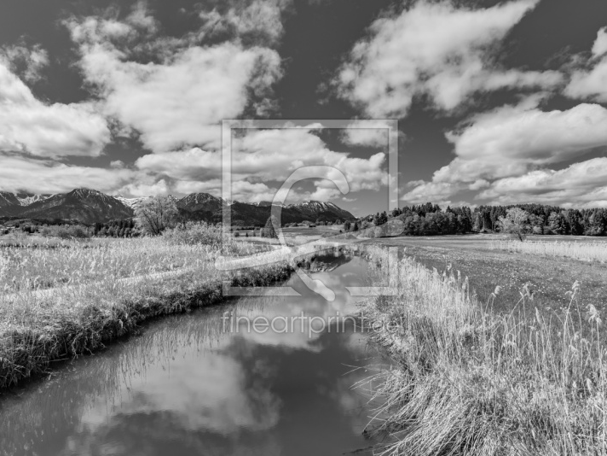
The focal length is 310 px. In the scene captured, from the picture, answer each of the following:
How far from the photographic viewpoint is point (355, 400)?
7.72 m

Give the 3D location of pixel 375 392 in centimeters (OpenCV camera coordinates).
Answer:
(186, 423, 805)

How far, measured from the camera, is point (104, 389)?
27.0 feet

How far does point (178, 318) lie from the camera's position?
46.0ft

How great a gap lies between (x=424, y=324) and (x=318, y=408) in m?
4.31

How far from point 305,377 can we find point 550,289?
1158cm

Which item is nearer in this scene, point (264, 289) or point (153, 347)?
point (153, 347)

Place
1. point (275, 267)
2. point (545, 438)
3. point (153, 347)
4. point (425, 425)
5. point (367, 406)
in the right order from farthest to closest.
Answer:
point (275, 267) > point (153, 347) > point (367, 406) > point (425, 425) > point (545, 438)

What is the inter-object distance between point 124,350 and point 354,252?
131 ft

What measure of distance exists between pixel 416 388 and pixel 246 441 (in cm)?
380

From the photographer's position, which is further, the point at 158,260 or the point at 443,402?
the point at 158,260

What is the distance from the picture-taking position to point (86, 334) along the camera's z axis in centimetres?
1005

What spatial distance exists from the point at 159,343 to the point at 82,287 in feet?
12.2

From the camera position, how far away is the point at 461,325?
27.3ft

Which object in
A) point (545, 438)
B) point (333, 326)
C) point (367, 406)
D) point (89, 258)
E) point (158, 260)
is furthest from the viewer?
point (158, 260)

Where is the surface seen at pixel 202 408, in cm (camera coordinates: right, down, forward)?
(-240, 432, 756)

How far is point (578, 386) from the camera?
5255 millimetres

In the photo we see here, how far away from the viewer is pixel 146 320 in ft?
42.9

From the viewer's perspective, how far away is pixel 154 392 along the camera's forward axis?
26.8ft

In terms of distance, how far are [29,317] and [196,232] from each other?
2549cm

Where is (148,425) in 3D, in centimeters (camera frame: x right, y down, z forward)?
(-333, 426, 684)

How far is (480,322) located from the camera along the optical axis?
9182mm

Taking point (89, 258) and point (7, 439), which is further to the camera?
point (89, 258)
